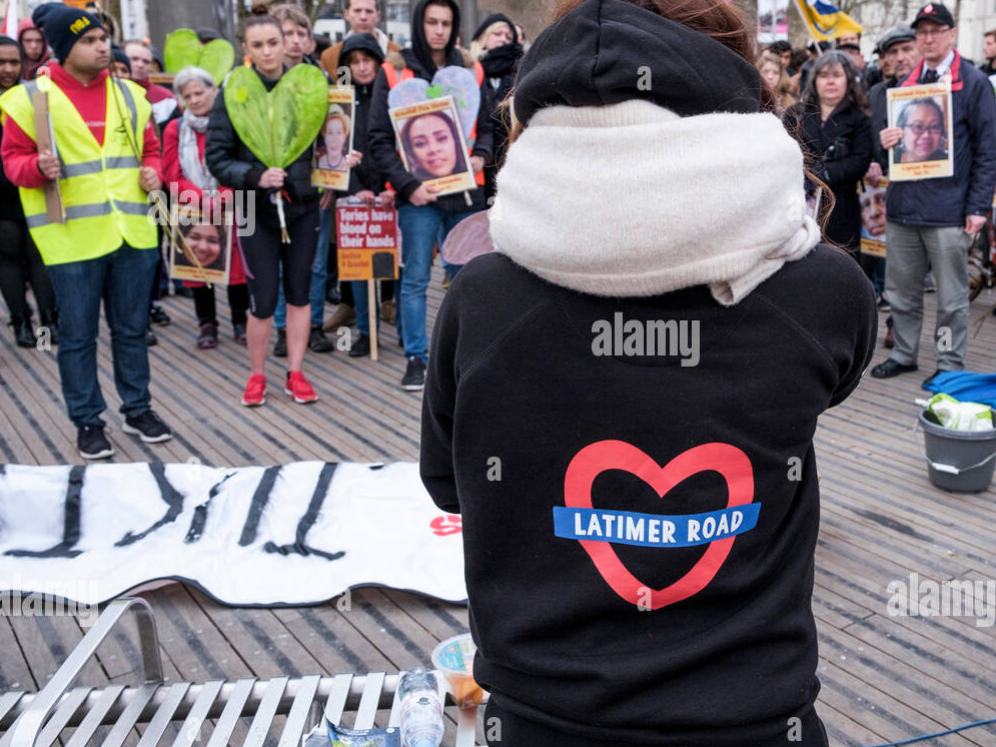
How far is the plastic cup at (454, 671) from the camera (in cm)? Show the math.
Edge pixels: (452, 636), (465, 709)
True size ≈ 20.4 cm
Size in the image = √((465 − 452)² + (709 − 636)²) = 74 px
Focal length ≈ 1060 px
Depth = focal length × true size ÷ size in the image = 1060 × 20.4 ÷ 74 = 292.2 cm
